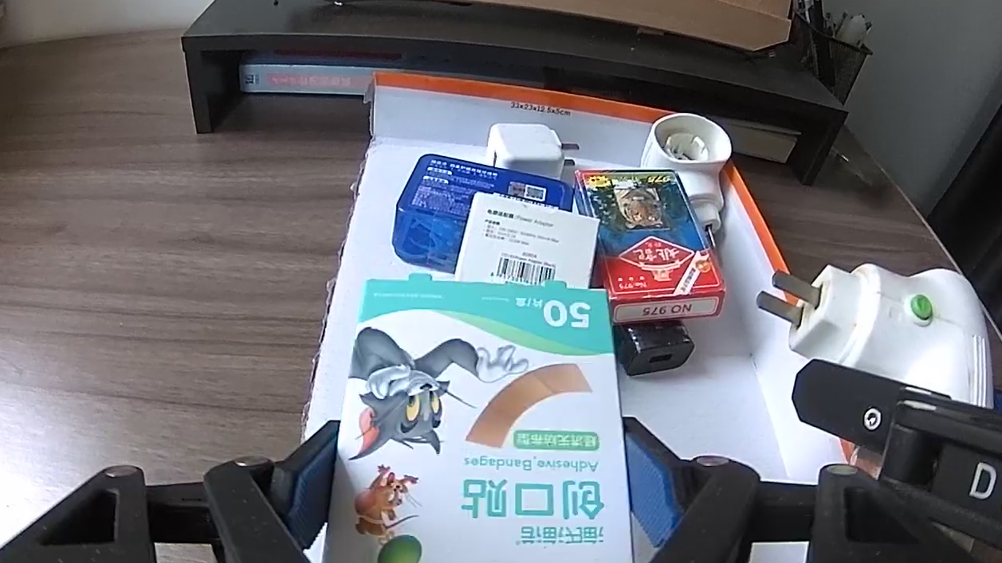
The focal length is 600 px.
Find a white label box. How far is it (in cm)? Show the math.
Location: (534, 247)
Edge pixels: (464, 235), (594, 253)
Span in pixels = sqrt((594 - 464)^2 + (253 - 235)^2) = 131 px
Physical span: about 5.9 cm
Distance = focal length * physical span / span in pixels = 600 * 5.9 / 131 = 27.0 cm
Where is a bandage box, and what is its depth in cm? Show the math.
Location: (486, 422)
Edge pixels: (338, 445), (624, 448)
Span in pixels = sqrt((624 - 338)^2 + (448 - 445)^2) = 286 px
Physical span: about 6.7 cm
Distance = focal length * physical span / span in pixels = 600 * 6.7 / 286 = 14.1 cm
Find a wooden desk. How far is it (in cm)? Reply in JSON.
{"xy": [88, 247], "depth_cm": 29.6}
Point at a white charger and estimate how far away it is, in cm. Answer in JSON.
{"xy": [526, 147], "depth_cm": 35.8}
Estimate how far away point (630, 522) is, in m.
0.124
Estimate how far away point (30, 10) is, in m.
0.466
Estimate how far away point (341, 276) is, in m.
0.306
